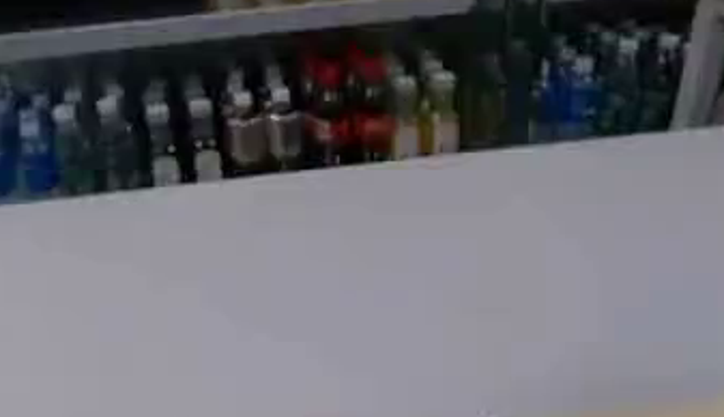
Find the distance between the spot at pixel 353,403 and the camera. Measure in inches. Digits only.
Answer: 11.6
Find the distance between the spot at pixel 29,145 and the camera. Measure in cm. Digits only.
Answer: 116.1
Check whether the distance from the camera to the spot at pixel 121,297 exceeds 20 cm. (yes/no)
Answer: Yes.
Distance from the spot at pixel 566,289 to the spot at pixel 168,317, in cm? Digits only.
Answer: 20.1
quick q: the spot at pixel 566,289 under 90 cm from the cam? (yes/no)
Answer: Yes.
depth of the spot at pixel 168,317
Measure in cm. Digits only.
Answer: 34.8
